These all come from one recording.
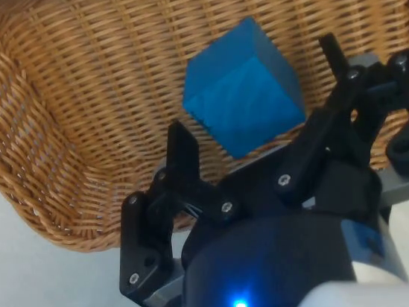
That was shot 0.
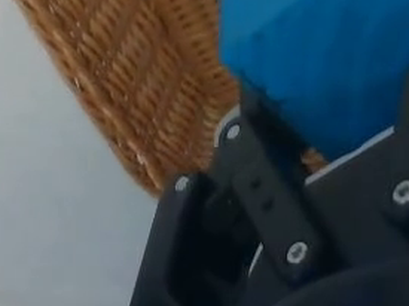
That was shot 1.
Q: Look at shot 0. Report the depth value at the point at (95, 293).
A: About 46.4 centimetres from the camera.
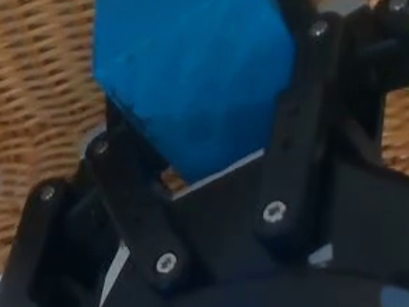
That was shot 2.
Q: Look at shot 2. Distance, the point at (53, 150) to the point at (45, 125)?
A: It's about 1.2 centimetres.
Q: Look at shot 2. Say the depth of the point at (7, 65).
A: Roughly 33.9 centimetres.
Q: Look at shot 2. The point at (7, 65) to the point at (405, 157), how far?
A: About 15.7 centimetres, straight-line.
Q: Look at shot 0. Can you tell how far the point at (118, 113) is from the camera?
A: 31.2 centimetres from the camera.
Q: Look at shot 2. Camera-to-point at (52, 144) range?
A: I'd estimate 35.7 centimetres.
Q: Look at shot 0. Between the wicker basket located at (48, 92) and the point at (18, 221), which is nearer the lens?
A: The wicker basket located at (48, 92) is closer.
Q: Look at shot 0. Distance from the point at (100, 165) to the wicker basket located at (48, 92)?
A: It comes to 6.8 centimetres.
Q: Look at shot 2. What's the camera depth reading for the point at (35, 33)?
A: I'd say 32.9 centimetres.
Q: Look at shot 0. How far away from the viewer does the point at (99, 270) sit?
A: 44.1 centimetres from the camera.
